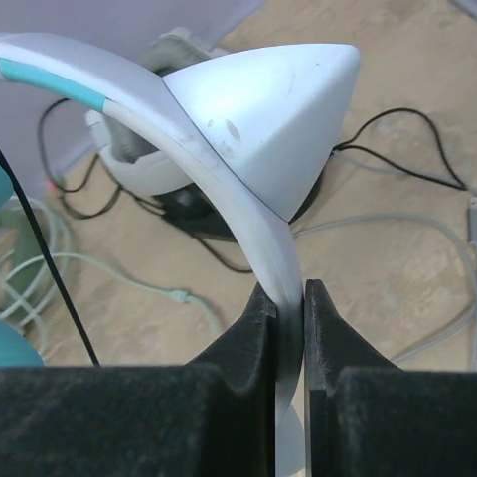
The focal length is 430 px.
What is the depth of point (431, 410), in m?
0.032
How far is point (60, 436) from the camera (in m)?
0.031
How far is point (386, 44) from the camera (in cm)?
49.1
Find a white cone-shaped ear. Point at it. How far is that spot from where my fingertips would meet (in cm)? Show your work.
Where the fingertips would meet: at (291, 289), depth ≈ 15.0 cm
White cone-shaped ear: at (262, 98), depth ≈ 10.5 cm
Forward = object depth - fingertip depth = 10.5 - 15.0 = -4.5 cm
Right of the fingertips ≈ -0.6 cm
Down from the fingertips ≈ -5.1 cm
Straight-line distance = √(forward² + right² + down²) = √((-4.5)² + (-0.6)² + (-5.1)²) = 6.8 cm
